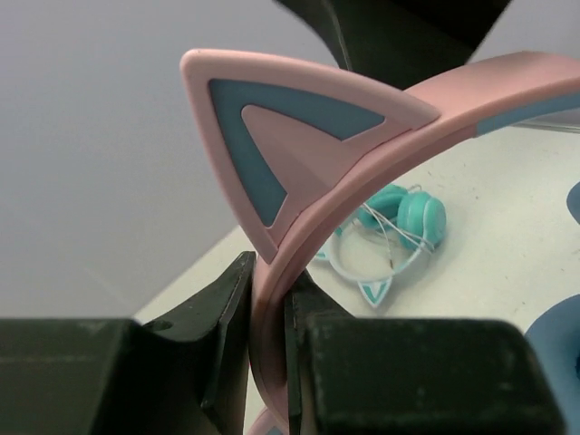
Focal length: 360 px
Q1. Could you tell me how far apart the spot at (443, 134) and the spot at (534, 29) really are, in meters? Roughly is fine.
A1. 0.71 m.

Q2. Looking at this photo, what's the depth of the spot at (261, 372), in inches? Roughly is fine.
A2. 5 in.

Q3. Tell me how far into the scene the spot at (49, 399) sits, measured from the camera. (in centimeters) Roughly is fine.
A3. 3 cm.

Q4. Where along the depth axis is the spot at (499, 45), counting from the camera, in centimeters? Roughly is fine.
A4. 65 cm.

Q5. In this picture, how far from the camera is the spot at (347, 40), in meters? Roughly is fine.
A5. 0.13 m.

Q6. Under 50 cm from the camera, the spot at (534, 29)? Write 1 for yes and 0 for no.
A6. 0

